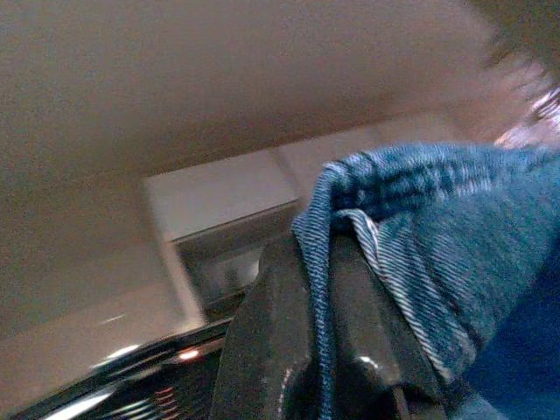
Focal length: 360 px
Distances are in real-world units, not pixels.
How far is point (428,227) away from point (322,394)? Roughly is fine. Use a full sentence. Answer: The direct distance between point (428,227) and point (322,394) works out to 4 centimeters.
Camera-to-point (322,394) range? Roughly is fine. Tell me briefly. Answer: The camera is separated from point (322,394) by 6 centimeters.
Roughly how far is point (442,204) from point (282,241) in the actual scene? Roughly is fine. Use a full sentence. Answer: Taking depth into account, point (442,204) and point (282,241) are 4 centimeters apart.
